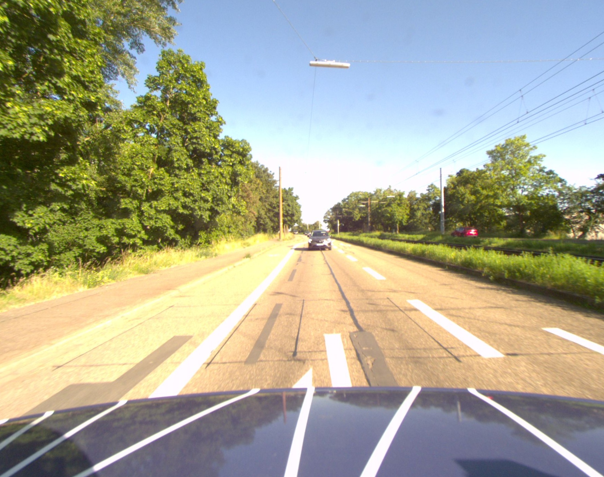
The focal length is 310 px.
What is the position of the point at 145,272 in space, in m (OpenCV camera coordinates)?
(-6.03, 1.25, 11.95)

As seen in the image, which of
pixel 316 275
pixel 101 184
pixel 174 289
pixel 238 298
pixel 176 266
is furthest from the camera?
pixel 101 184

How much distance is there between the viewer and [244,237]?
129 feet

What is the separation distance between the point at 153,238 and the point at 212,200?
3885 mm

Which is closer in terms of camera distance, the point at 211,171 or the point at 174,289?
the point at 174,289

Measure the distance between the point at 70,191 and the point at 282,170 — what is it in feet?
133

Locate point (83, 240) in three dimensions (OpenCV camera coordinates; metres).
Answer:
(-13.49, 0.09, 19.33)

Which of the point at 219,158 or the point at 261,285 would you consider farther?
the point at 219,158

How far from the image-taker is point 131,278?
11241 mm

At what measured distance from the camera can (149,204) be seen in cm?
1663

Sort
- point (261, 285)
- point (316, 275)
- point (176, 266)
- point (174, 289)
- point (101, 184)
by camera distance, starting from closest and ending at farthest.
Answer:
1. point (174, 289)
2. point (261, 285)
3. point (316, 275)
4. point (176, 266)
5. point (101, 184)

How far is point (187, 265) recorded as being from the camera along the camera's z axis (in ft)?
51.1

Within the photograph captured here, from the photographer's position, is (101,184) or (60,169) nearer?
(60,169)

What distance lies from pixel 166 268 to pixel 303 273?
243 inches

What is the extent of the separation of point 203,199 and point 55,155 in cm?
816

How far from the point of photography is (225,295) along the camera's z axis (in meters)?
8.54

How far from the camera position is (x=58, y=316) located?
6.56 meters

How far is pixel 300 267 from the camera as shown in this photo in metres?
14.2

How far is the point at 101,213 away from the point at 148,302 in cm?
1827

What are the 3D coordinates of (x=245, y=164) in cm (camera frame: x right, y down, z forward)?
(-407, -501, 2112)

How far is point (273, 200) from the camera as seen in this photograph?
5198 centimetres

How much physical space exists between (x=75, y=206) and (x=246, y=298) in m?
7.39

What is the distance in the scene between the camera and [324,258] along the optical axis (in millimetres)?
17778
